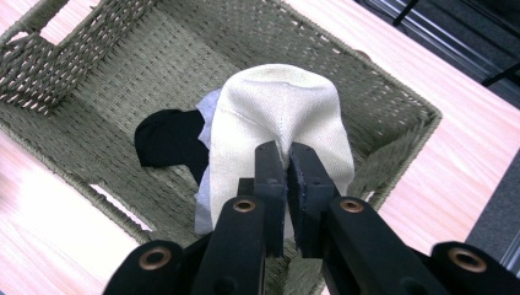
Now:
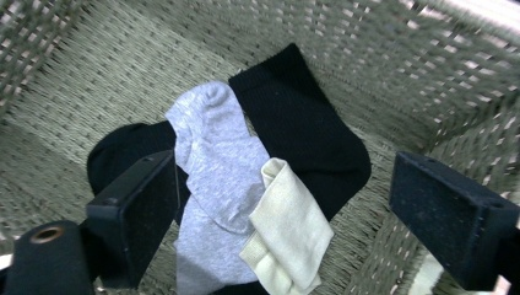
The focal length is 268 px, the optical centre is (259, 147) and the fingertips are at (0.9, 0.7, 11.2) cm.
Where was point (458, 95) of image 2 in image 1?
[389, 119]
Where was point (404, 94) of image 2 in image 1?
[360, 113]
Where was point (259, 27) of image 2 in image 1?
[269, 53]
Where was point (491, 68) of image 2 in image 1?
[403, 106]
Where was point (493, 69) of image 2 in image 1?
[404, 107]
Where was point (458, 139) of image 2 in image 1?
[386, 146]
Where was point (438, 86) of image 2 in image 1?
[379, 112]
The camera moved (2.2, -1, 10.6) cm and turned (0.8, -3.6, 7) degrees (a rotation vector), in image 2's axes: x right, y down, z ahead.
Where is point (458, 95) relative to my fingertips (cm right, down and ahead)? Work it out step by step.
In image 1: (389, 119)
Lens distortion: small
With the camera's turn undone = (389, 119) rotated by (-0.8, 3.6, -7) degrees = (406, 105)
Disparity in x = 406 - 458 = -52 px
Pixels from centre = 406 - 259 = 147 px
Depth = (focal length * move right - pixels from centre * move ahead) / disparity = (268 * 2.2 - 147 * 10.6) / (-52) = (589.6 - 1558.2) / (-52) = -968.6 / (-52) = 18.6 cm
Right of the camera = (x - centre x) * depth / focal length = (458 - 259) * 18.6 / 268 = 13.8 cm
Down from the camera = (y - centre y) * depth / focal length = (95 - 147) * 18.6 / 268 = -3.6 cm
From the fingertips = (right, down, depth) - fingertips = (13.8, -3.6, 18.6) - (0.9, 0.7, 11.2) = (12.9, -4.3, 7.4) cm
Would closing now pinch that exact spot? no
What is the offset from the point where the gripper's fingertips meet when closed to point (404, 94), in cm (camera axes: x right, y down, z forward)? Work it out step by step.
In image 1: (360, 113)
Lens distortion: small
With the camera's turn undone = (360, 113) rotated by (-0.8, 3.6, -7) degrees = (375, 103)
Disparity in x = 375 - 404 = -29 px
Pixels from centre = 375 - 259 = 116 px
Depth = (focal length * move right - pixels from centre * move ahead) / disparity = (268 * 2.2 - 116 * 10.6) / (-29) = (589.6 - 1229.6) / (-29) = -640 / (-29) = 22.1 cm
Right of the camera = (x - centre x) * depth / focal length = (404 - 259) * 22.1 / 268 = 12.0 cm
Down from the camera = (y - centre y) * depth / focal length = (94 - 147) * 22.1 / 268 = -4.4 cm
From the fingertips = (right, down, depth) - fingertips = (12.0, -4.4, 22.1) - (0.9, 0.7, 11.2) = (11.1, -5.1, 10.9) cm
Would closing now pinch that exact spot? no
